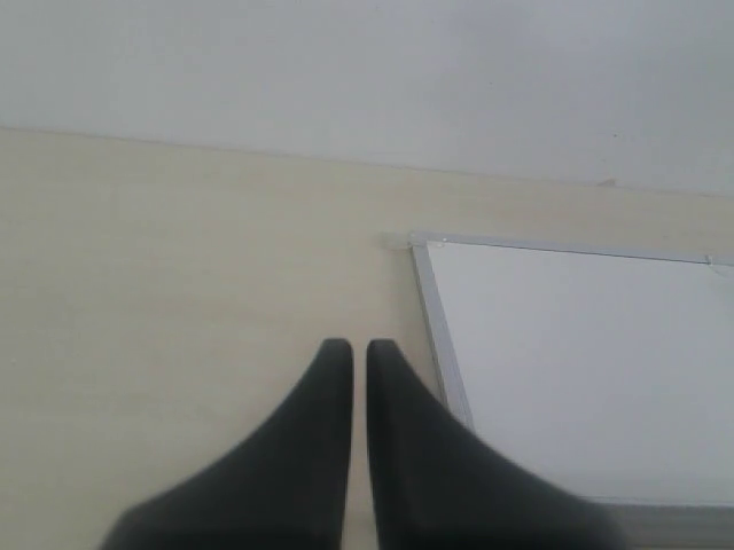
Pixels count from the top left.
is the surface at (x=198, y=329) further away than 0.19 meters from cam
Format: JSON
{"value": true}
Is it the surface at (x=416, y=130) or the surface at (x=335, y=274) that's farther from the camera? Format: JSON
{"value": "surface at (x=416, y=130)"}
Which is closer to where the photo was taken from, the surface at (x=483, y=159) or the surface at (x=638, y=332)? Format: JSON
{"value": "surface at (x=638, y=332)"}
Depth of the surface at (x=350, y=292) from the viewer? [metres] Format: JSON
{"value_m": 0.465}
